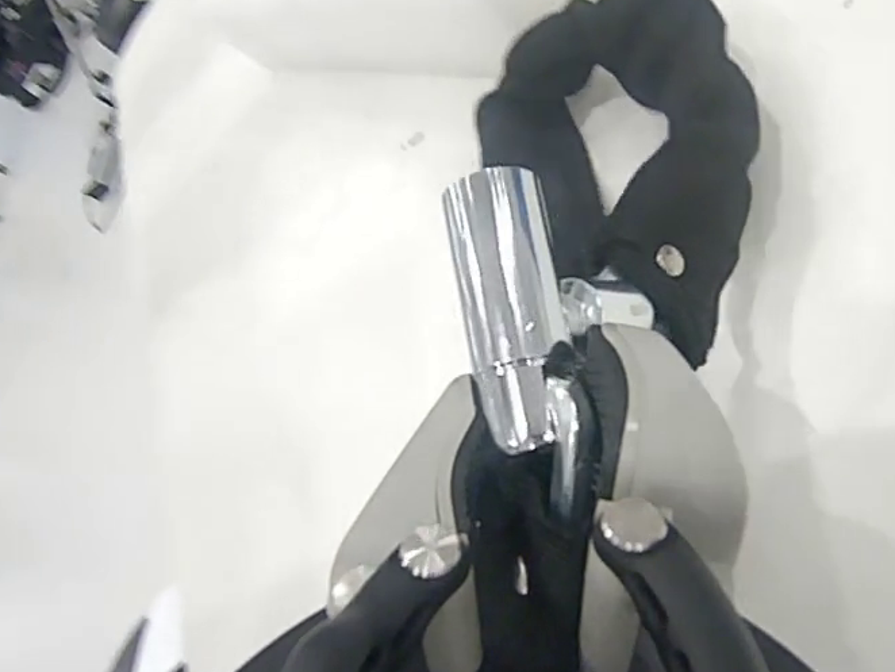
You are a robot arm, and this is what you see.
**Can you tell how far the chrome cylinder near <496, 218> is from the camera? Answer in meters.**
0.112 meters.

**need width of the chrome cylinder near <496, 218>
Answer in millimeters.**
17 millimeters.

